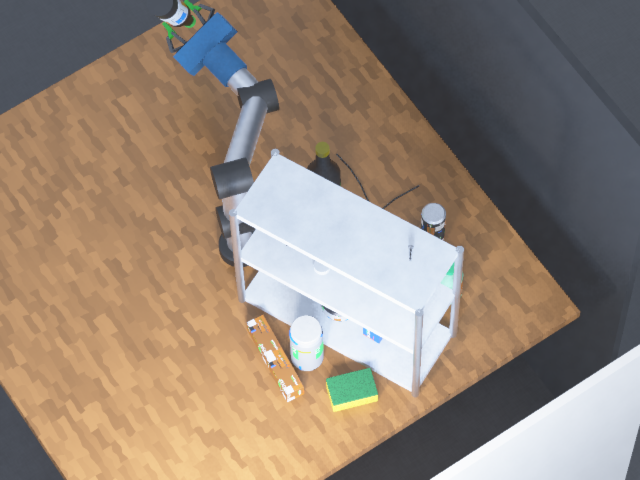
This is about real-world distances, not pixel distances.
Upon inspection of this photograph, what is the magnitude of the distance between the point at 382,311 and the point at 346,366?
0.23m

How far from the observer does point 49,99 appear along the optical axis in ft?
18.41

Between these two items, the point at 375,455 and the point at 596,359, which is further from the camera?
the point at 375,455

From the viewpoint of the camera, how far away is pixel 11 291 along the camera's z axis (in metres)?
5.39

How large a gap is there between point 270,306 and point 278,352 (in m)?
0.12

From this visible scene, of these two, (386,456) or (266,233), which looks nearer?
(266,233)

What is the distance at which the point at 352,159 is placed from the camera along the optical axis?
5.53 m

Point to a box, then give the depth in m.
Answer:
(275,358), 5.265 m

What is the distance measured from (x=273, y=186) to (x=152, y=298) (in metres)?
0.50

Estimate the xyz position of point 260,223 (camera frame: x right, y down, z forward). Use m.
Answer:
(-0.122, -0.034, 4.991)

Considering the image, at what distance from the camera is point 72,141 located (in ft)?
18.24

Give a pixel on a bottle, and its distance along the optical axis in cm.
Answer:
[172, 12], 529.7 cm

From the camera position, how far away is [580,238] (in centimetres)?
547.0

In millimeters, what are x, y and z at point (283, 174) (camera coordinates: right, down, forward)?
(-76, -136, 5041)

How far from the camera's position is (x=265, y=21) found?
5.70 m

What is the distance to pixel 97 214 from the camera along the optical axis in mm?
5474

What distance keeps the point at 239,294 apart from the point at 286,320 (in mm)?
118

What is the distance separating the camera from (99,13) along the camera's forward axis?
6810 mm

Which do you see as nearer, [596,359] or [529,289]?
[529,289]
